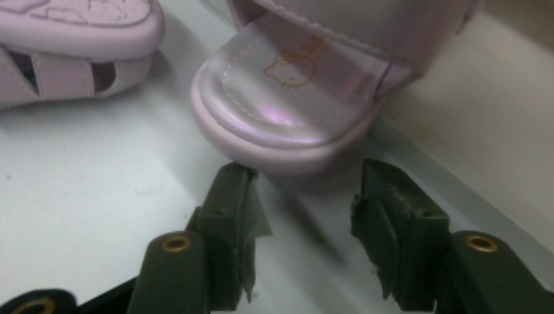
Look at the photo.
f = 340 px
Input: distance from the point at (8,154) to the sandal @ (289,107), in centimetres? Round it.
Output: approx 10 centimetres
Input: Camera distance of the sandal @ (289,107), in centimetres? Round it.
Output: Approximately 9 centimetres.
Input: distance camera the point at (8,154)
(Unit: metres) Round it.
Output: Close to 0.12 metres.
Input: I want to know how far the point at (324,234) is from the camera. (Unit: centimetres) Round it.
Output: 11 centimetres from the camera.
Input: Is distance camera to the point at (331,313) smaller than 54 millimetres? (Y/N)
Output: N
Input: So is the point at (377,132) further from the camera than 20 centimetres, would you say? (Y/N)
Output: N
